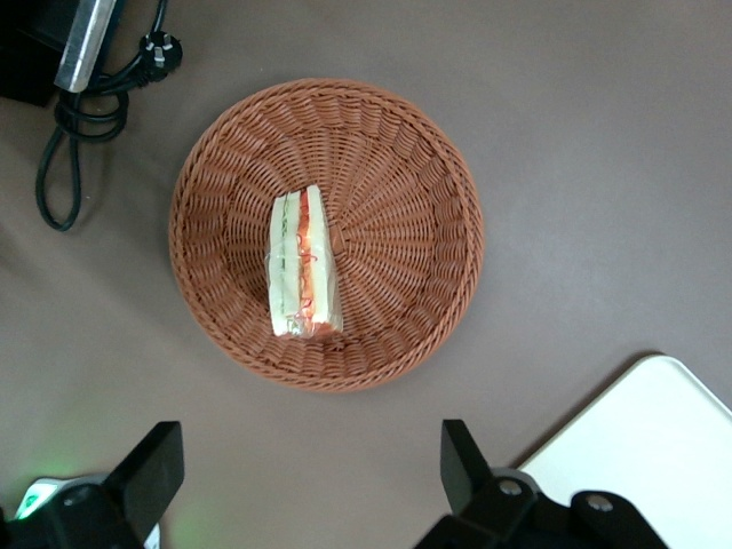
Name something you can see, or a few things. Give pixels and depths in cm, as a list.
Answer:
- basket (402,172): 43.9 cm
- sandwich (302,263): 37.8 cm

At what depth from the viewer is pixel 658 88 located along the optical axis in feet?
1.408

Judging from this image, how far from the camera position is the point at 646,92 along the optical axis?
43.0cm

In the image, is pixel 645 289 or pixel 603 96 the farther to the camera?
pixel 645 289

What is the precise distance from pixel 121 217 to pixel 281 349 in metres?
0.220

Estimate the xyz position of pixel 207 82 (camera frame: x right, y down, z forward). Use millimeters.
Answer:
(-160, -196, 437)

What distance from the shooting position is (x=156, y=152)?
0.451 metres

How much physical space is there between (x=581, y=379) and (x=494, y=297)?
0.449 ft

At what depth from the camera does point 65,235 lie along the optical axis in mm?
470

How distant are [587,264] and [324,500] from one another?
15.85 inches

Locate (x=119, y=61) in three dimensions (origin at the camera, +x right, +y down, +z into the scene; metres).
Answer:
(-0.246, -0.216, 0.434)

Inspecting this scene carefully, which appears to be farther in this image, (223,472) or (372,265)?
(223,472)

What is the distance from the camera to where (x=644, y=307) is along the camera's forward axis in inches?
18.56

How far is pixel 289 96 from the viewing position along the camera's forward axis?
1.272 feet

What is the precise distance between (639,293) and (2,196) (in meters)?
0.680

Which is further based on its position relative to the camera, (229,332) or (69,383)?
(69,383)

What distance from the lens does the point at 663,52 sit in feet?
1.387

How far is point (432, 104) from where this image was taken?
437 mm
